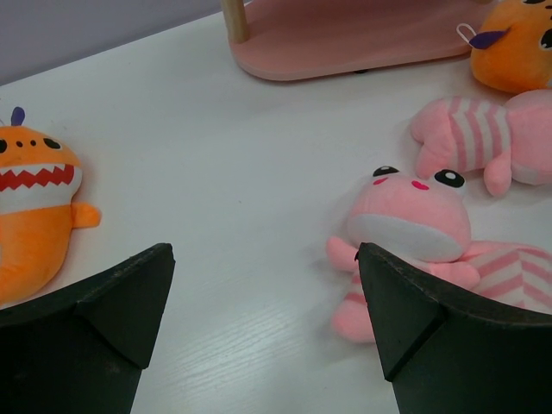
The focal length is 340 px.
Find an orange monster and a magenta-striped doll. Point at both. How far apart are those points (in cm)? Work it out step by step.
Orange monster: pixel (40, 172), depth: about 37.4 cm
Magenta-striped doll: pixel (464, 134), depth: about 35.3 cm
Difference across the image: about 46.4 cm
Depth difference = 37.4 - 35.3 = 2.1 cm
Straight-line distance = sqrt(difference across the image^2 + depth difference^2) = sqrt(46.4^2 + 2.1^2) = 46.4 cm
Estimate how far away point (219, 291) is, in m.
0.371
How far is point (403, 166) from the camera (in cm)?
41.5
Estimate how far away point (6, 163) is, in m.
0.362
